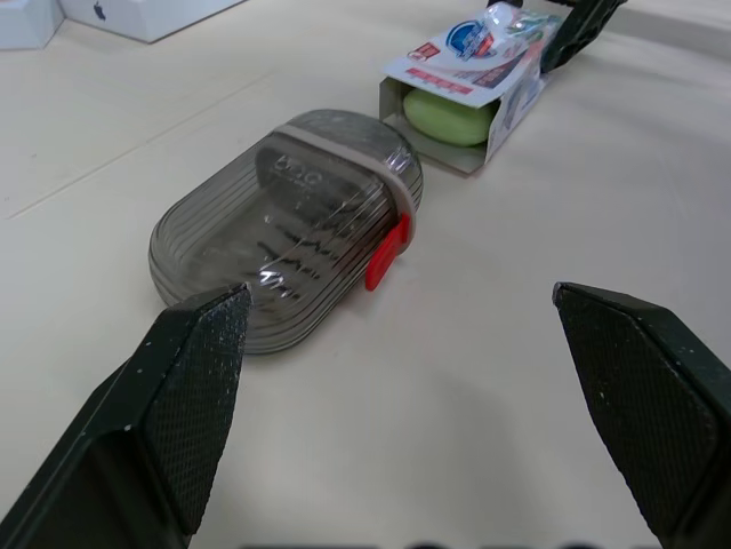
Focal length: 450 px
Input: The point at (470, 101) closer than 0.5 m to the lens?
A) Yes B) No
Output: A
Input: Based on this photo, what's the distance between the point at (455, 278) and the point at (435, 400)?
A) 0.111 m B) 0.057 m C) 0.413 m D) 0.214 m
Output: B
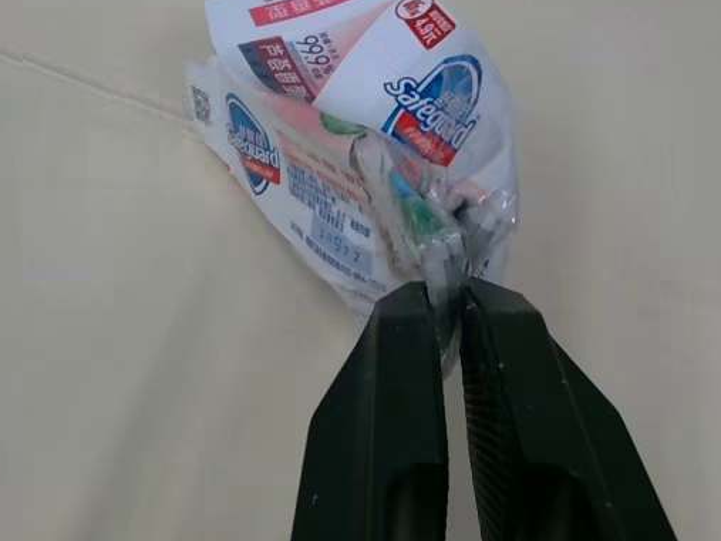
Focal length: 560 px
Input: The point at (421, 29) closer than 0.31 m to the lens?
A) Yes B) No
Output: A
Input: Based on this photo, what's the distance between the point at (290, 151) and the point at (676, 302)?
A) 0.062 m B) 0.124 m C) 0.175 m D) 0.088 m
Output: B
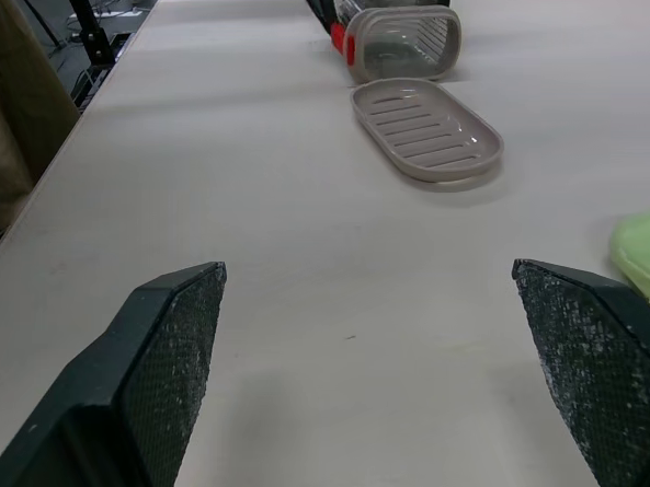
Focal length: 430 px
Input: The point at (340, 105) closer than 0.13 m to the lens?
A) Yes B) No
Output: B
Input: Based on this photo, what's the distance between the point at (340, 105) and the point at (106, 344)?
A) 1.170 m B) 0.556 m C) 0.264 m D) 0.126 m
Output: C
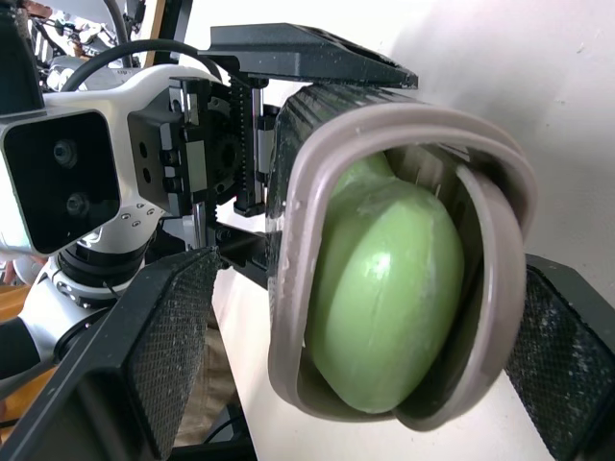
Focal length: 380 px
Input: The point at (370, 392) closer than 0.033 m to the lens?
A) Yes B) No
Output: B
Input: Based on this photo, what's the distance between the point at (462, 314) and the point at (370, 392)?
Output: 0.022 m
